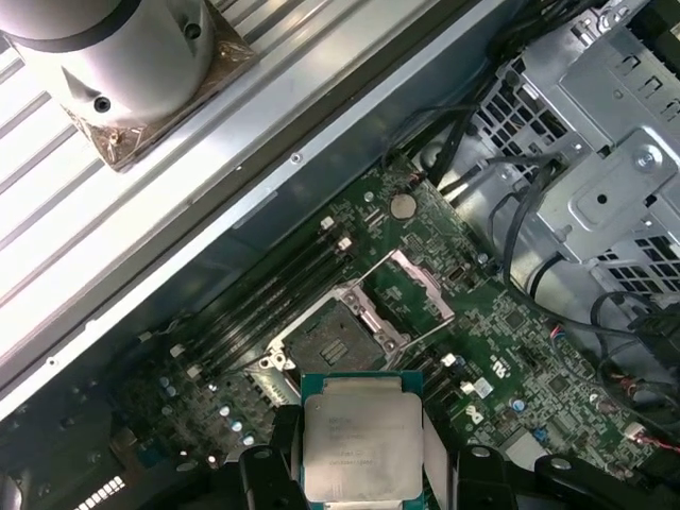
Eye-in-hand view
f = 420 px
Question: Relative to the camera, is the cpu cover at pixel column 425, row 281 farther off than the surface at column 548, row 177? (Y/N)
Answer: Y

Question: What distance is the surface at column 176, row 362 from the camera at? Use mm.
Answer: The surface at column 176, row 362 sits about 326 millimetres away.

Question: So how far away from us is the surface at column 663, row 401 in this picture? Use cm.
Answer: The camera is 30.7 centimetres from the surface at column 663, row 401.

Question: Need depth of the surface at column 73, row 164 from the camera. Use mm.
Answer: I'd say 367 millimetres.

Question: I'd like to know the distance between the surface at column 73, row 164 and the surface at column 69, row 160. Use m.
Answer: They're about 0.005 metres apart.

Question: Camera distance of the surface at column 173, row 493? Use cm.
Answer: Somewhere near 9.6 centimetres.

